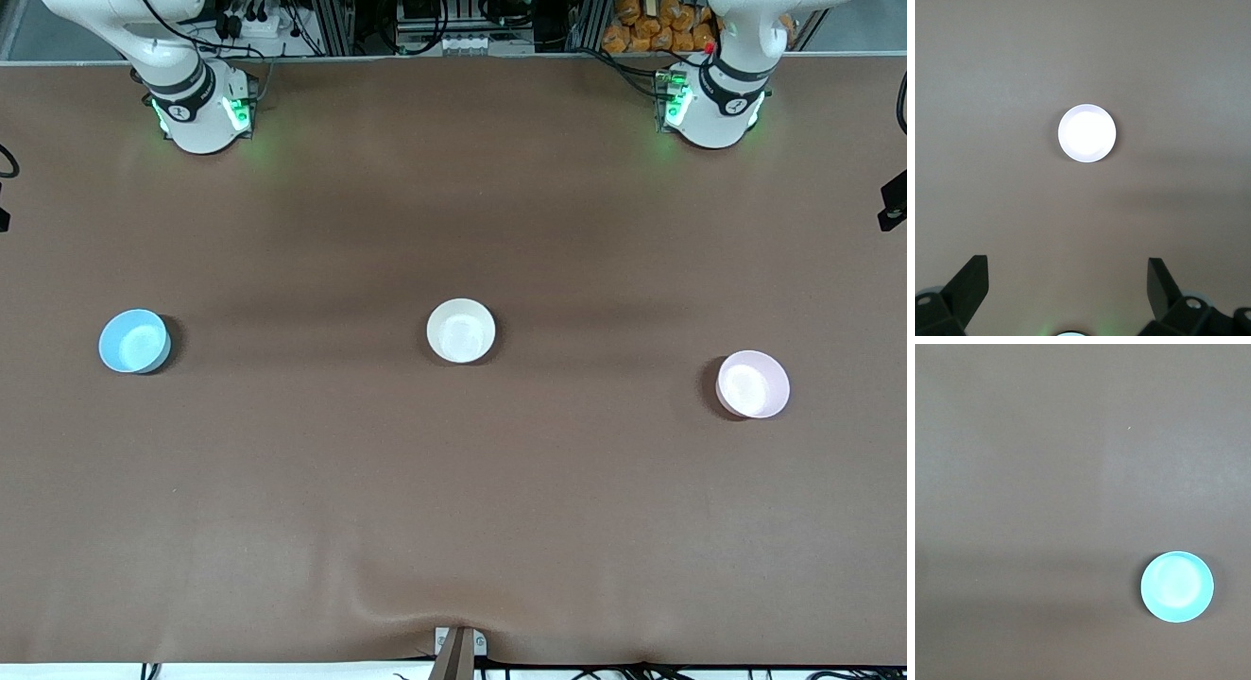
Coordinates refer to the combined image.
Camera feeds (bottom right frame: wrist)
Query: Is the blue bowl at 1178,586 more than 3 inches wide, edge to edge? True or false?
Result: True
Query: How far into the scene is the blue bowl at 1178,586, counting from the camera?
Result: 64.3 centimeters
